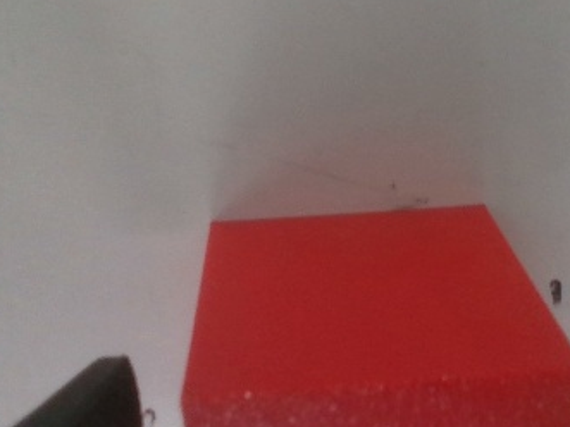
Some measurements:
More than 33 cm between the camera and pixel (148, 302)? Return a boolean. false
